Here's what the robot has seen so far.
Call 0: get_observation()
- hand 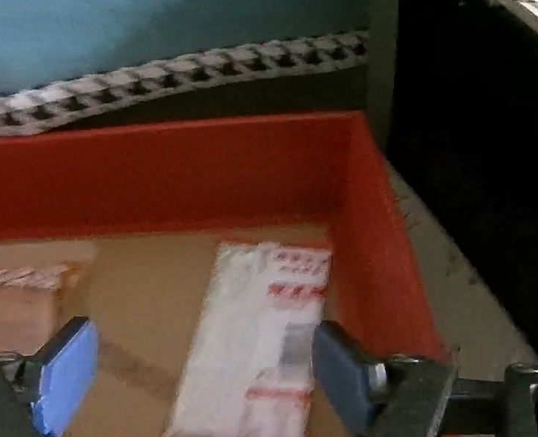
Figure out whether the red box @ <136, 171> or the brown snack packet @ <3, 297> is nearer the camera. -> the brown snack packet
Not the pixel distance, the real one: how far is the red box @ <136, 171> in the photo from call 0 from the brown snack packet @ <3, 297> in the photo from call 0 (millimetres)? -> 97 mm
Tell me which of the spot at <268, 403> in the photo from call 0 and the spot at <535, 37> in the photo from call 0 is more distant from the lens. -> the spot at <268, 403> in the photo from call 0
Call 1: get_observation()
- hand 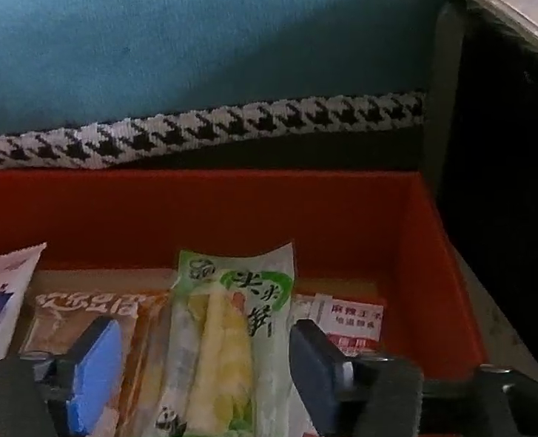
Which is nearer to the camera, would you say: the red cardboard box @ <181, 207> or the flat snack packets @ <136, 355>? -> the flat snack packets
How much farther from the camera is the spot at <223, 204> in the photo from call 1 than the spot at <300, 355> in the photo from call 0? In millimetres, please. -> 54 mm
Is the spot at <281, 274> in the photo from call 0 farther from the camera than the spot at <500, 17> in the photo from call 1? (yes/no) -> yes
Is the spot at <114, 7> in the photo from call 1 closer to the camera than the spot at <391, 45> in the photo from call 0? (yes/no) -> yes
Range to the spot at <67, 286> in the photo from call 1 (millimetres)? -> 282 mm
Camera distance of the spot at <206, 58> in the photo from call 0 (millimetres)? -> 292 mm
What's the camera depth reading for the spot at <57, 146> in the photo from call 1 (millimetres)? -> 281 mm
